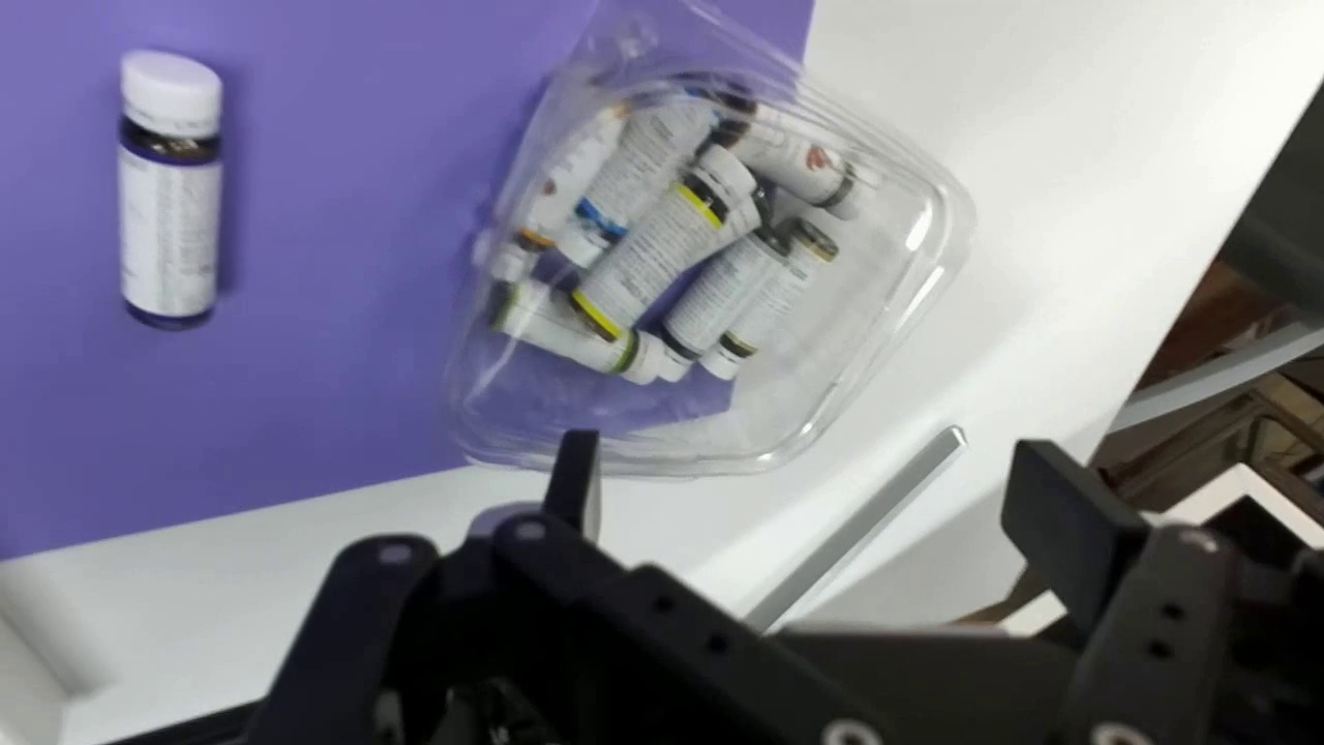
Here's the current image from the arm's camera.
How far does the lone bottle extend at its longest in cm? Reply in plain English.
7.8 centimeters end to end.
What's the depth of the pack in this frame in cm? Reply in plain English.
It's roughly 39.2 centimeters from the lens.
